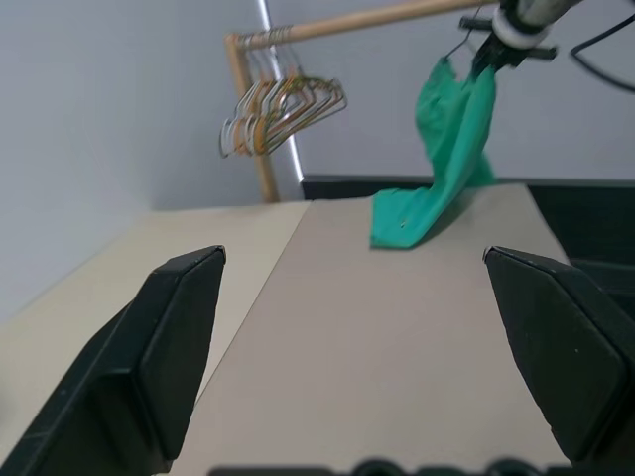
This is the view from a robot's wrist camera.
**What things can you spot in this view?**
I can see a wooden rail with a bunch of hangers, a green cloth, part of another gripper or robot arm, a pale tabletop, a dark cable and two black gripper fingers.

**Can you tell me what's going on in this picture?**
Seen from between two black gripper fingers, a piece of green fabric is held up by another gripper over a pale table, near a wooden rack of hangers.

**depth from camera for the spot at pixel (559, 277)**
7.5 cm

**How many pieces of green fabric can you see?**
Just one.

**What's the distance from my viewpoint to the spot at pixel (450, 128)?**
58.8 cm

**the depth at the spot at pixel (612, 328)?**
6.4 cm

